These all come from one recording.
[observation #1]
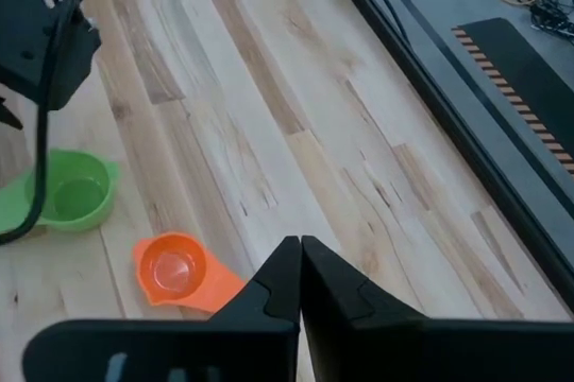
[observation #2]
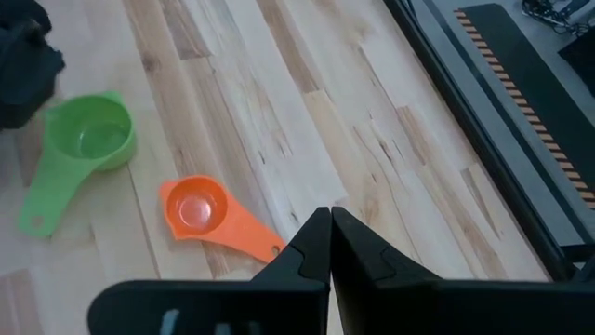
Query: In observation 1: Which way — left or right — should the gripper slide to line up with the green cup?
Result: Left
